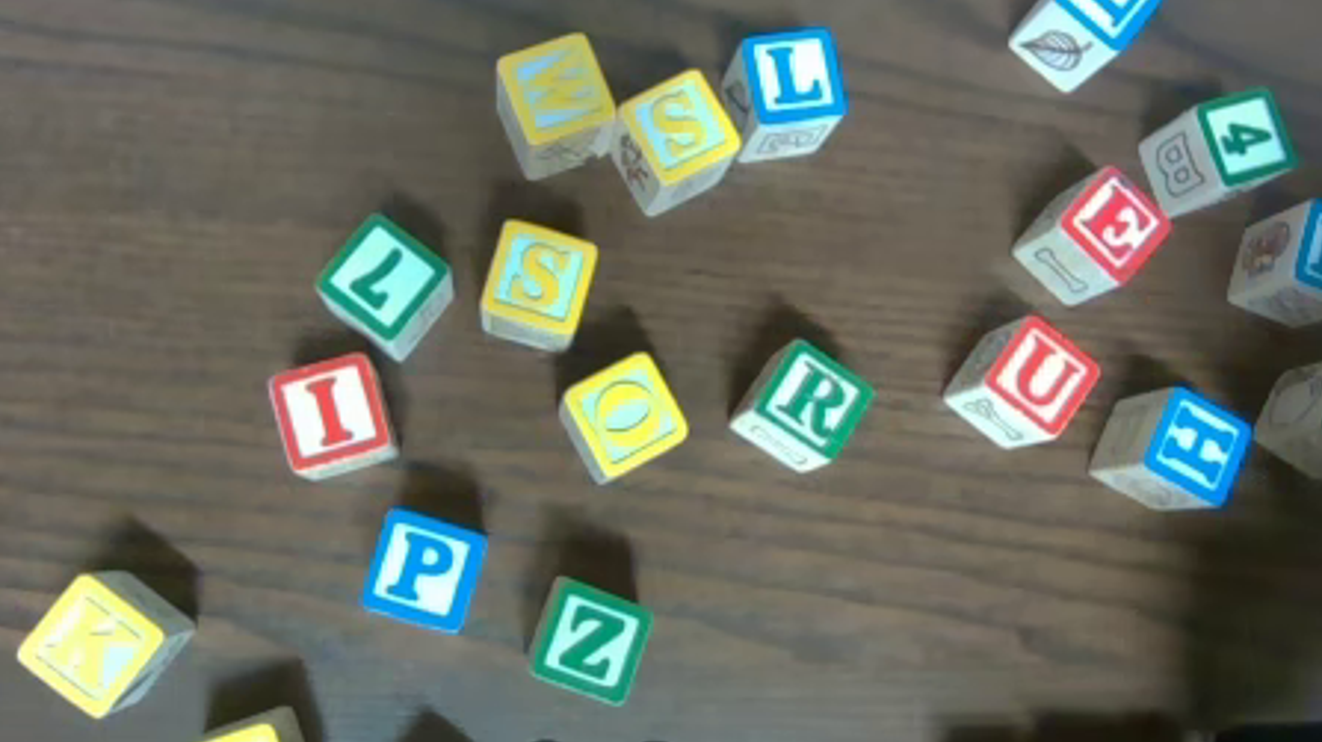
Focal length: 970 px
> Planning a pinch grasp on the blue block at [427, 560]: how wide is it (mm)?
approx. 31 mm
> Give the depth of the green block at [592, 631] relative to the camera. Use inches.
approx. 11.2 in
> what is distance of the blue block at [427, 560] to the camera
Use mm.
approx. 281 mm
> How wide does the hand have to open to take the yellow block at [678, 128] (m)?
approx. 0.029 m
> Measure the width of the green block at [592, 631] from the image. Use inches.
approx. 1.2 in
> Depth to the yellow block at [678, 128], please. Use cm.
approx. 30.0 cm
